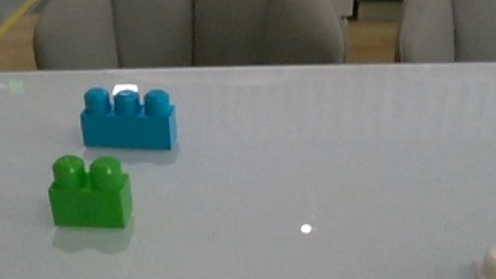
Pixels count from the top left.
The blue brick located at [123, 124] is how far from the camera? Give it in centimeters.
66.6 centimeters

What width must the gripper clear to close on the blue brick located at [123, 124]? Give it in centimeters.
5.9 centimeters

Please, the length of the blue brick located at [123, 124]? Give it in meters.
0.098 meters

